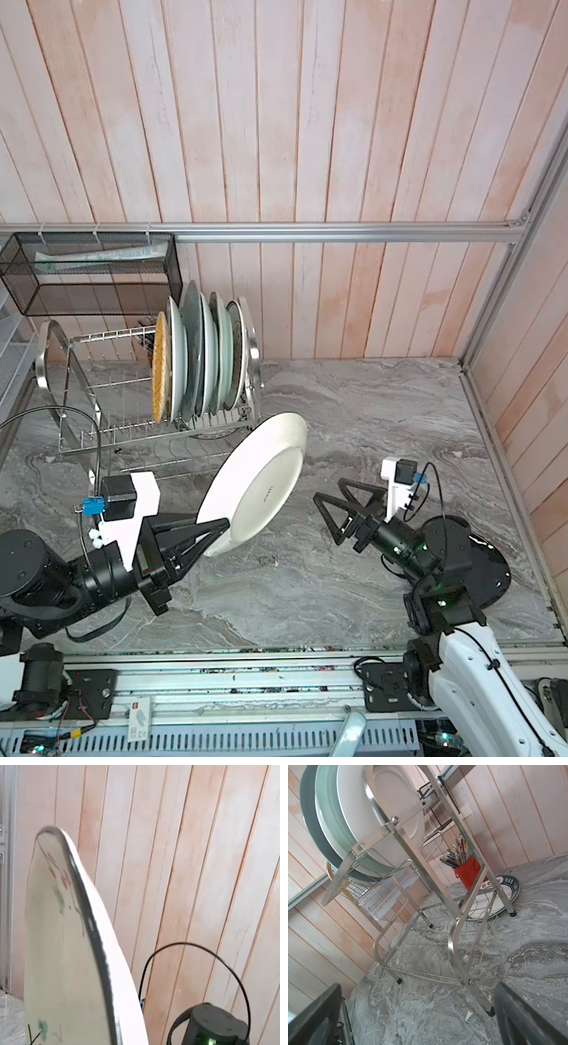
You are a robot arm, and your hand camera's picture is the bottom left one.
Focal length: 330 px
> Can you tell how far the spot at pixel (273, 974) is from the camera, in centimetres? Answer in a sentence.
Relative to the camera, the spot at pixel (273, 974) sits at a depth of 67.2 cm.
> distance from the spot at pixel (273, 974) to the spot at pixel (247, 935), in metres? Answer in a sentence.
The vector from the spot at pixel (273, 974) to the spot at pixel (247, 935) has a length of 0.092 m.
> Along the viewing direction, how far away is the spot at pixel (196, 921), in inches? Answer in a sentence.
The spot at pixel (196, 921) is at a depth of 28.7 in.
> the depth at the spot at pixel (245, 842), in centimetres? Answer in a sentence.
Relative to the camera, the spot at pixel (245, 842) sits at a depth of 67.3 cm.
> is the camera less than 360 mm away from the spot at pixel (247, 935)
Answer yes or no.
no
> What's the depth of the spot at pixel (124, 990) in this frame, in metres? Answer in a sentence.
The spot at pixel (124, 990) is at a depth of 0.086 m.
